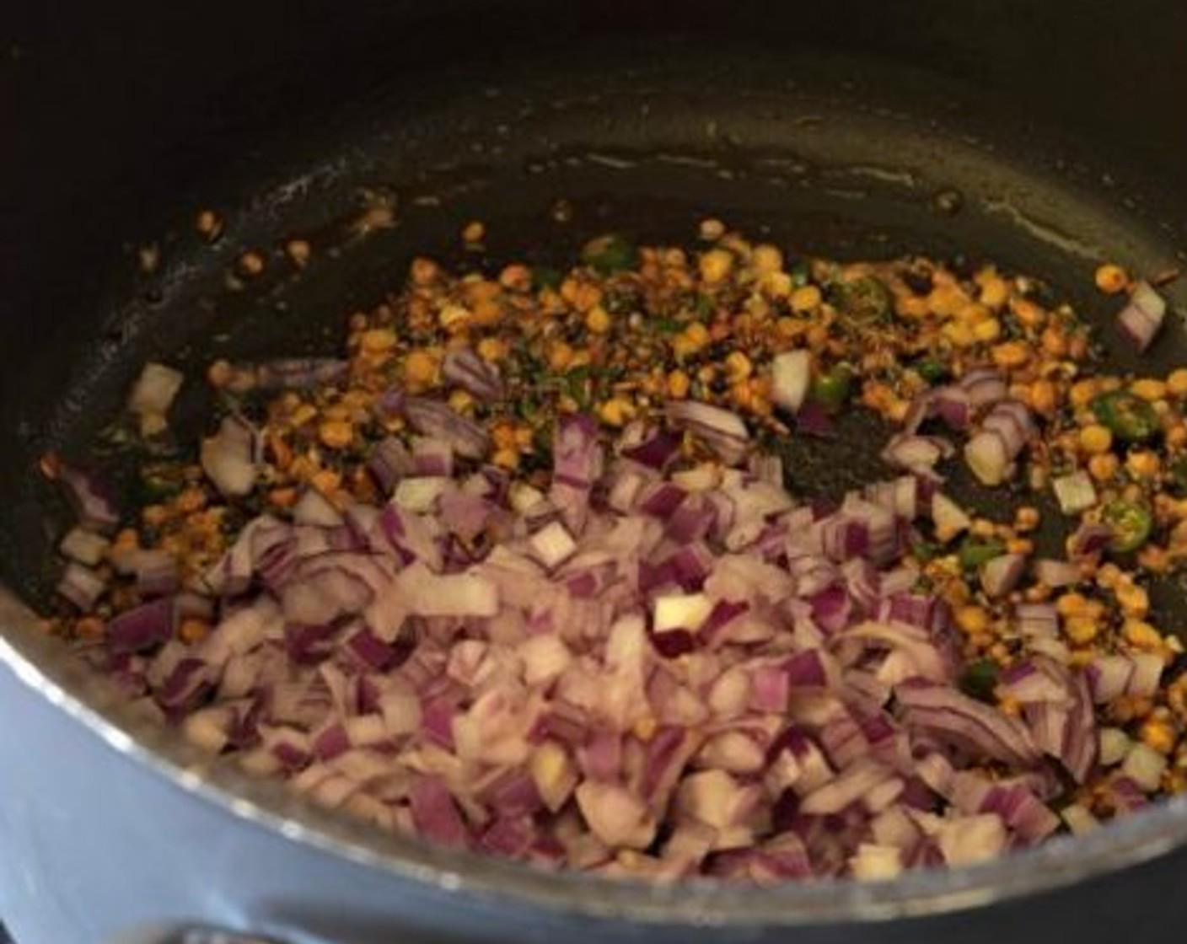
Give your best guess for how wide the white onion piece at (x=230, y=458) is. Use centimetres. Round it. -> I'd say 1 cm.
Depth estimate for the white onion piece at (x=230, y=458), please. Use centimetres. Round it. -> Its depth is about 54 cm.
